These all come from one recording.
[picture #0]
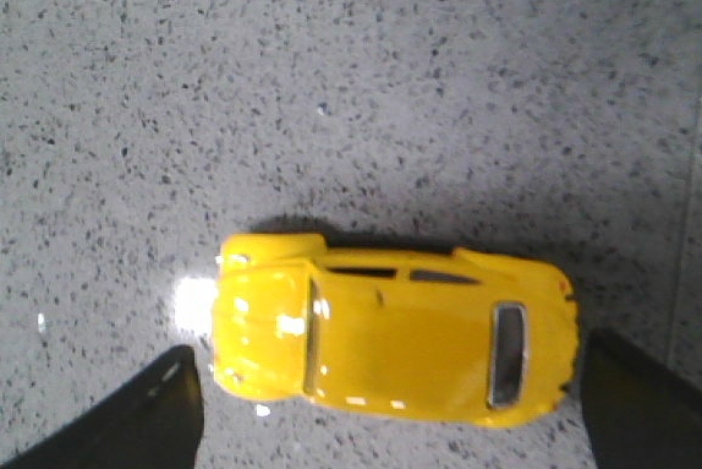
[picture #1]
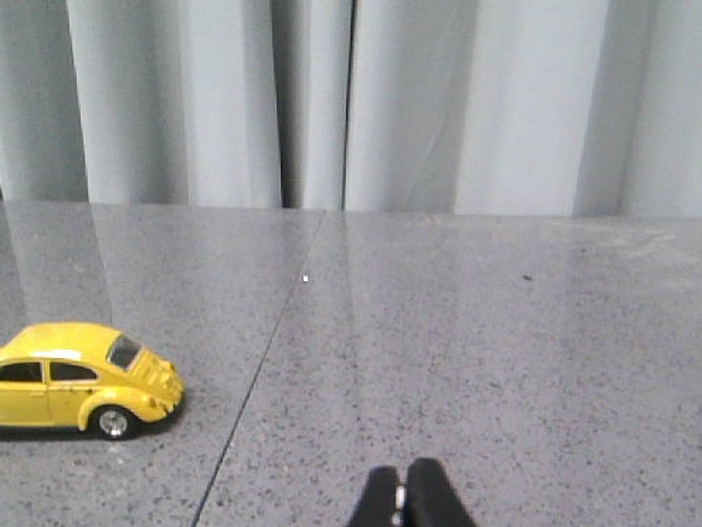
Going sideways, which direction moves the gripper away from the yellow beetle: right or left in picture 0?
left

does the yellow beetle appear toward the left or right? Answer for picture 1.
left

